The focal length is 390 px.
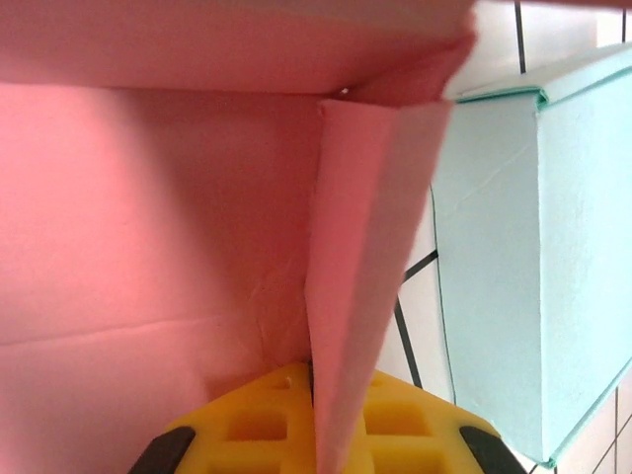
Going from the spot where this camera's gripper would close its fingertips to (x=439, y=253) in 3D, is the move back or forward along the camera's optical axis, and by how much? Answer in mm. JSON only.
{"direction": "forward", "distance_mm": 63}

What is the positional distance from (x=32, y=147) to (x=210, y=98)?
3.7cm

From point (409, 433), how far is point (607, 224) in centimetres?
12.9

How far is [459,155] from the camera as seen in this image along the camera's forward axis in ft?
0.436

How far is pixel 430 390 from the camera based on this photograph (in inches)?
6.93

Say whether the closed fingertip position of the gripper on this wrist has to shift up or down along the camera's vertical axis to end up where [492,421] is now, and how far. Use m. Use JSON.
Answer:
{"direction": "down", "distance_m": 0.045}

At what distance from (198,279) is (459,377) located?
0.437ft

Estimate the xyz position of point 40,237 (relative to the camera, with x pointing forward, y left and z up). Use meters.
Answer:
(0.081, 0.058, 0.001)

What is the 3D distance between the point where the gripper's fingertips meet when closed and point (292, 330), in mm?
24

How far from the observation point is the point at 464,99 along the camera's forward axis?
0.128 meters

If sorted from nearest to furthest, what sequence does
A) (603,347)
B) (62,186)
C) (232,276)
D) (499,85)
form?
1. (62,186)
2. (232,276)
3. (499,85)
4. (603,347)

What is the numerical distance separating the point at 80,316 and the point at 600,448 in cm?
42.5

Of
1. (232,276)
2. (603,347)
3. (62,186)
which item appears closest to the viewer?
(62,186)

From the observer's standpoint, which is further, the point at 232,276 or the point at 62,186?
the point at 232,276

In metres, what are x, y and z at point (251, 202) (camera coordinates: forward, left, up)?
(0.099, 0.016, 0.010)

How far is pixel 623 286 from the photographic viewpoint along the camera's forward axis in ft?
0.552

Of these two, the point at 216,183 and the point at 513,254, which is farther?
the point at 513,254

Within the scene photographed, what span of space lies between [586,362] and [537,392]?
0.109 feet

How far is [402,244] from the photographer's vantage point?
56 millimetres

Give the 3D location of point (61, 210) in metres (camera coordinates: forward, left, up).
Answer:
(0.082, 0.054, 0.006)

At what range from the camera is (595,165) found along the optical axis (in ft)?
0.436

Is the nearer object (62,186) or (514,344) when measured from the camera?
(62,186)

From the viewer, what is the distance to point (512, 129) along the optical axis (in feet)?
0.379

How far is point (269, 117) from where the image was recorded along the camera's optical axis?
0.095 m

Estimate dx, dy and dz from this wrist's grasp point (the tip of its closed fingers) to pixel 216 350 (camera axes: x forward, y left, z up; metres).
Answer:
(0.012, 0.029, 0.005)

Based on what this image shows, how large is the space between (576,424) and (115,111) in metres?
0.208

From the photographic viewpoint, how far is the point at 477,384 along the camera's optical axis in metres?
0.169
